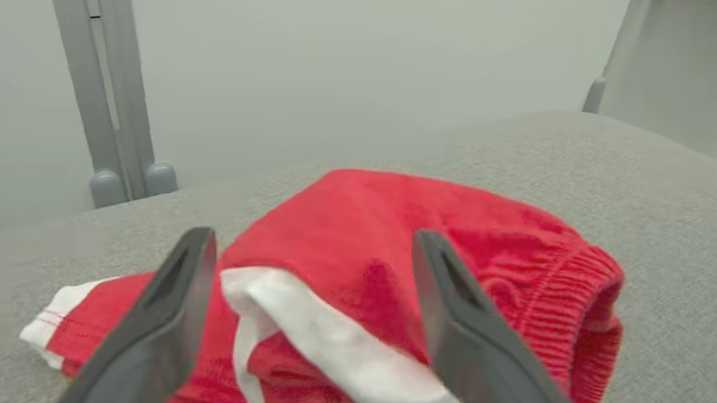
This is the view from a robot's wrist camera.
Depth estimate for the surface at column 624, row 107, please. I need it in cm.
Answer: 220.9 centimeters
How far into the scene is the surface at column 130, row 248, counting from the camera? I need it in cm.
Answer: 30.2 centimeters
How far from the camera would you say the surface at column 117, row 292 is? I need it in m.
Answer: 0.233 meters
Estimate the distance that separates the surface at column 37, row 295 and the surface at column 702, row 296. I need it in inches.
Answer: 15.7 inches
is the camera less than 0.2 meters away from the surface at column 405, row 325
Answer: yes
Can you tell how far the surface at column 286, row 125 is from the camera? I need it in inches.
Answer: 28.7 inches
